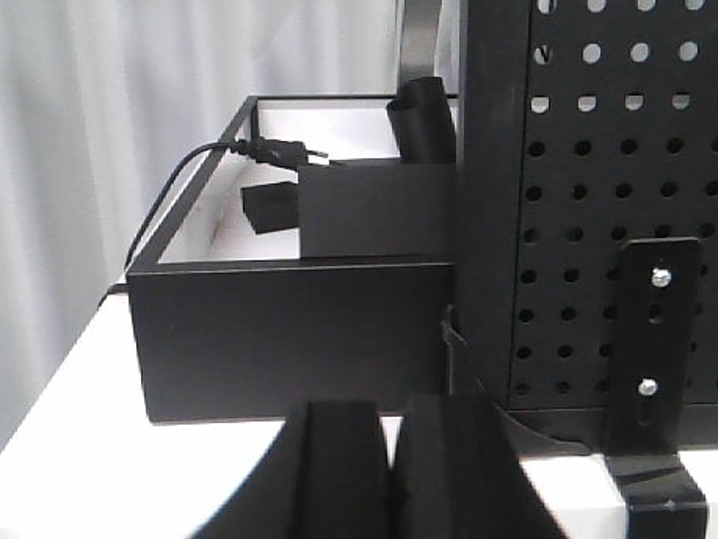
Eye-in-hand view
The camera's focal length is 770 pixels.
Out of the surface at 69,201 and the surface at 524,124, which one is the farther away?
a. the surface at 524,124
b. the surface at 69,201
b. the surface at 69,201
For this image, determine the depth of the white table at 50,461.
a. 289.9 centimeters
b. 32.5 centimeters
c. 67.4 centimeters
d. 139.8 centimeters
b. 32.5 centimeters
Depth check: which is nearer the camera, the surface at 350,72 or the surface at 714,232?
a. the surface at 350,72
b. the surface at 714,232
b. the surface at 714,232
